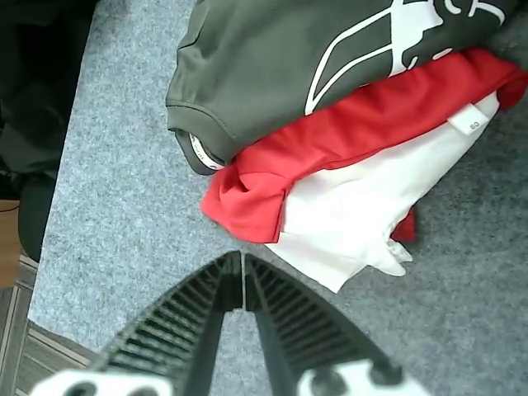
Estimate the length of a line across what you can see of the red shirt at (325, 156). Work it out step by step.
Real size ≈ 22.1 cm
Edge pixels: (215, 220), (498, 58)
Size in pixels = sqrt((498 - 215)^2 + (220 - 58)^2) = 326 px
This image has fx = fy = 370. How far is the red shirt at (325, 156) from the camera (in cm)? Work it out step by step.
Distance from the camera = focal length * real size / size in pixels = 370 * 22.1 / 326 = 25.1 cm
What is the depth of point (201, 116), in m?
0.259
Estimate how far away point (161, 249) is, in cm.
34.6
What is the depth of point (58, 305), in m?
0.385
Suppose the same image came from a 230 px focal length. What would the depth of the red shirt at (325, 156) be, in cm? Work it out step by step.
Distance from the camera = focal length * real size / size in pixels = 230 * 22.1 / 326 = 15.6 cm
